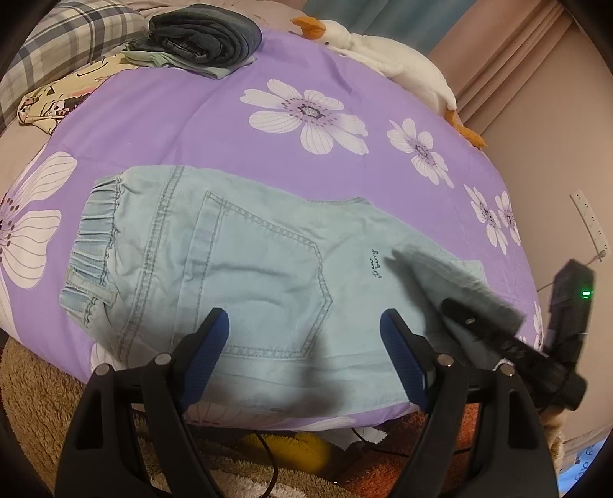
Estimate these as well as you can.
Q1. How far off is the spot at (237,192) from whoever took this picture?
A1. It's 16.9 cm away.

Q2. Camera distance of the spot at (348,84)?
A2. About 47.3 cm.

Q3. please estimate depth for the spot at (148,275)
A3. I'd say 11.7 cm.

